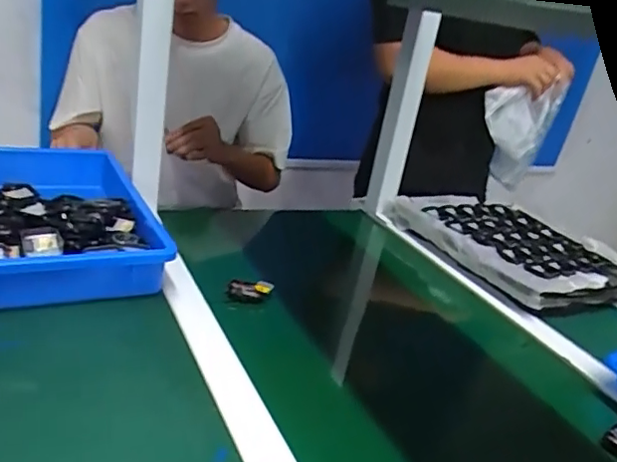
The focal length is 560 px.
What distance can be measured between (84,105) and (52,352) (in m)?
1.292

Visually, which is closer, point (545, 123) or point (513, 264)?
point (513, 264)

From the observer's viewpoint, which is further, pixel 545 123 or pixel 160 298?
pixel 545 123

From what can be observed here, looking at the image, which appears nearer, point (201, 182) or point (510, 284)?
point (510, 284)

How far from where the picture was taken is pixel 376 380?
71.53 inches

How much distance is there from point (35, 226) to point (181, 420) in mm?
277

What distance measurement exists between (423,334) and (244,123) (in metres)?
0.933

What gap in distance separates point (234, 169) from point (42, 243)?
1.878ft

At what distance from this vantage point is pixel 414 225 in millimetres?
925

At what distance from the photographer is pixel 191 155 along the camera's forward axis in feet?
3.365

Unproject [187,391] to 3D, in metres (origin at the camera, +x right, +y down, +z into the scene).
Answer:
(-0.110, 0.147, 0.512)

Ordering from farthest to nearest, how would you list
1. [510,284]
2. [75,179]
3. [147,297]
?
[75,179]
[510,284]
[147,297]

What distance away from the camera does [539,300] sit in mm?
743

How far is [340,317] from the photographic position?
1.077 meters

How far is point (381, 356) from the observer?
1.749 m

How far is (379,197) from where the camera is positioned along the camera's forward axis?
3.240 feet

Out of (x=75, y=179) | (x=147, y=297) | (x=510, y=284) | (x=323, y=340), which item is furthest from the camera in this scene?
(x=323, y=340)

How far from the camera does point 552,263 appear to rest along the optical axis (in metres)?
0.848

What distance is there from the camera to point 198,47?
1.069 metres

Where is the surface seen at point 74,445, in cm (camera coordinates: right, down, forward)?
(-18.5, 16.9, 44.2)

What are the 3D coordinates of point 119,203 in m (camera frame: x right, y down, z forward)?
(-0.247, -0.036, 0.735)

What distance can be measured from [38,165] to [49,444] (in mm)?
518
